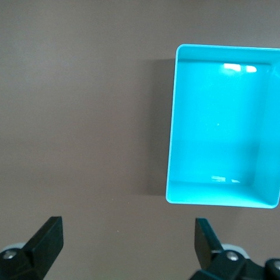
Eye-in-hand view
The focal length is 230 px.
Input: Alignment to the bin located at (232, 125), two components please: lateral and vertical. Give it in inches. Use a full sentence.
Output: The sideways and vertical offset from the gripper's axis to the bin located at (232, 125) is 8.8 inches to the right and 2.0 inches up.
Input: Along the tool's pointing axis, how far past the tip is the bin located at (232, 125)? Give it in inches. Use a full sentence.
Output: Projected onto the approach axis, the distance from the fingertips to the bin located at (232, 125) comes to 15.2 inches.
